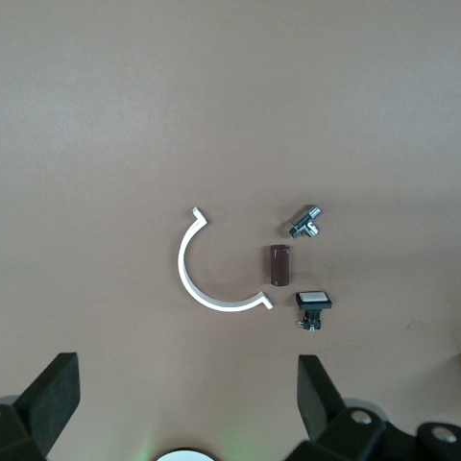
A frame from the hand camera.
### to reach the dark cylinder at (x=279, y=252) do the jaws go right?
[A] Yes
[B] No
A

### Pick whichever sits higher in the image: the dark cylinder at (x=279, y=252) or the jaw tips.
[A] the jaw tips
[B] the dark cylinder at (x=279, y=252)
B

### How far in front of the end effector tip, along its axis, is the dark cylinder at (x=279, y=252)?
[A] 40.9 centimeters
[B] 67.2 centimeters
A

